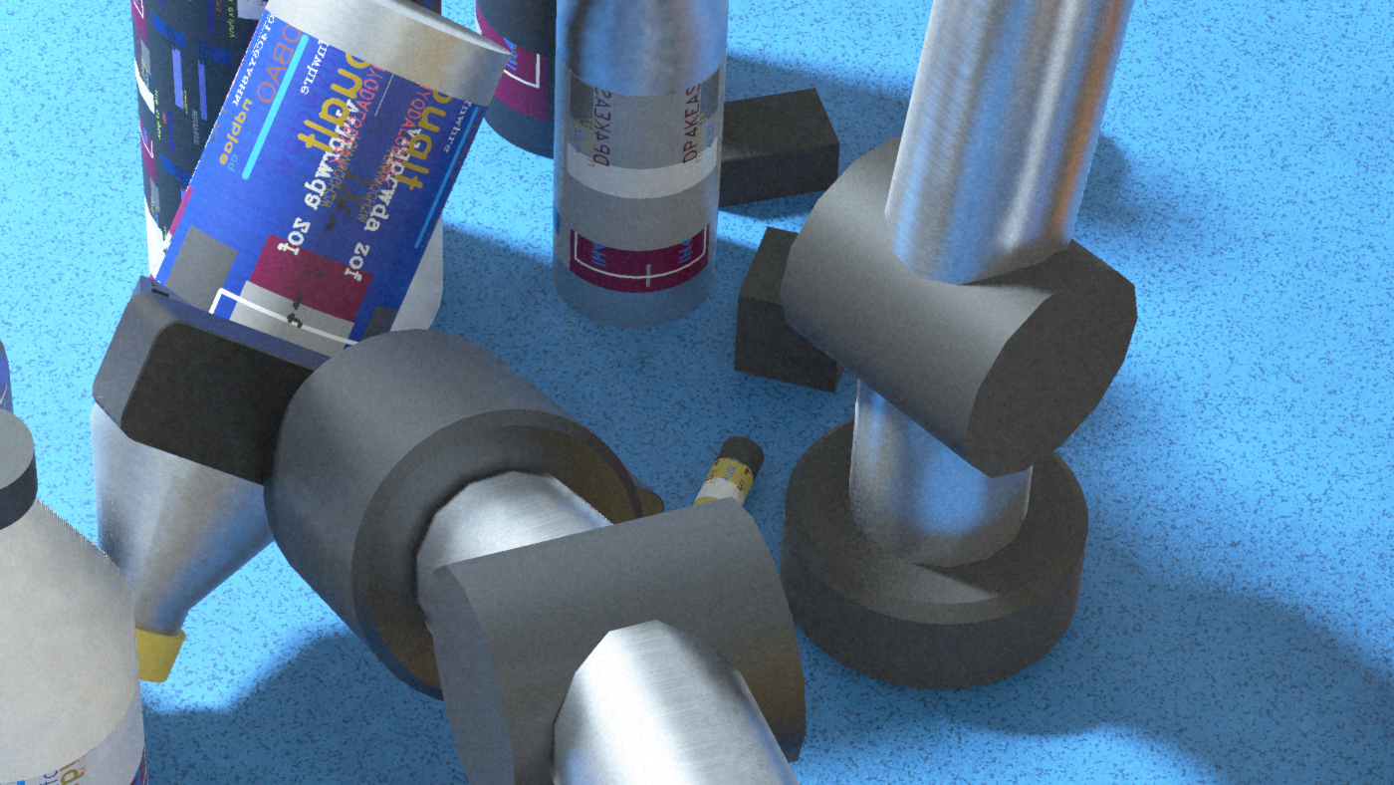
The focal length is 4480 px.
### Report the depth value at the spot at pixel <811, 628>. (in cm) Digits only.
125

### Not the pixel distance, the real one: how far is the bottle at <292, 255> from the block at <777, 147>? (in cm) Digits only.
25

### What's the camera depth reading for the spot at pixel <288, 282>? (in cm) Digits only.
117

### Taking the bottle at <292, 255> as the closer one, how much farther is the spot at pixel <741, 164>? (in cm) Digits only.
21

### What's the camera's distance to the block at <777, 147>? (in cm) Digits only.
138

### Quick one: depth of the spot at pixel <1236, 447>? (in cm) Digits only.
132

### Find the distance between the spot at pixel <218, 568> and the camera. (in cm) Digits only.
120

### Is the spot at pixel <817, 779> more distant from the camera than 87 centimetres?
yes

